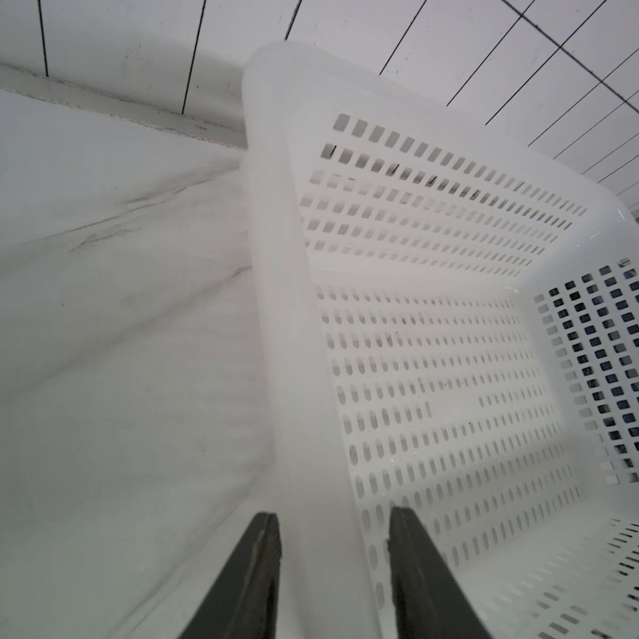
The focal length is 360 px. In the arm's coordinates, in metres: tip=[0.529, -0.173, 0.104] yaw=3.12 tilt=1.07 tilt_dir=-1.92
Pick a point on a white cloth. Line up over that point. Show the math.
White cloth: at (17, 332)
Spot straight below the gripper: (312, 520)
Gap right in the image ≈ -0.093 m
Gap up in the image ≈ 0.066 m
Image right, in the arm's axes = (cos(yaw), sin(yaw)) = (cos(3.12), sin(3.12)) = (-1.000, 0.022)
Image up, in the arm's axes = (-sin(yaw), cos(yaw)) = (-0.022, -1.000)
Move = gap right * image right + gap up * image up = -0.093 * (-1.000, 0.022) + 0.066 * (-0.022, -1.000) = (0.092, -0.068) m
Target = tip + move = (0.529, -0.173) + (0.092, -0.068) = (0.621, -0.241) m
Distance to move = sqrt(0.092^2 + (-0.068)^2) = 0.114 m
Lined up to begin with (within 0.02 m)? 0.114 >= 0.02, so no
